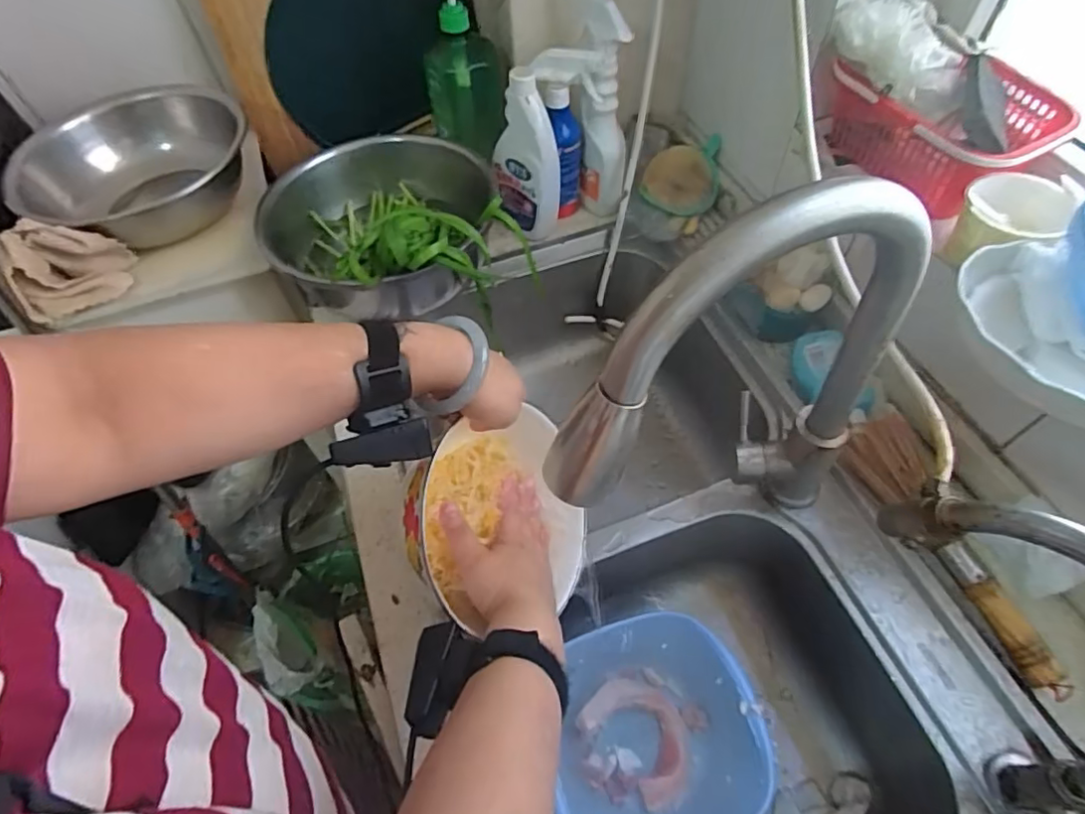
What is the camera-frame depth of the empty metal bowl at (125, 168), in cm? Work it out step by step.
Opposite edges: (4, 171), (242, 170)
True size across the line of sight: about 30.2 cm
Apparent size = sqrt((242 - 4)^2 + (171 - 170)^2) = 238 px
Focal length: about 580 px
Distance from the camera = focal length * true size / apparent size = 580 * 30.2 / 238 = 73.6 cm
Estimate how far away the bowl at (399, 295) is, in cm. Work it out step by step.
Opposite edges: (256, 209), (486, 208)
True size across the line of sight: about 28.4 cm
Apparent size = sqrt((486 - 256)^2 + (209 - 208)^2) = 230 px
Distance from the camera = focal length * true size / apparent size = 580 * 28.4 / 230 = 71.6 cm
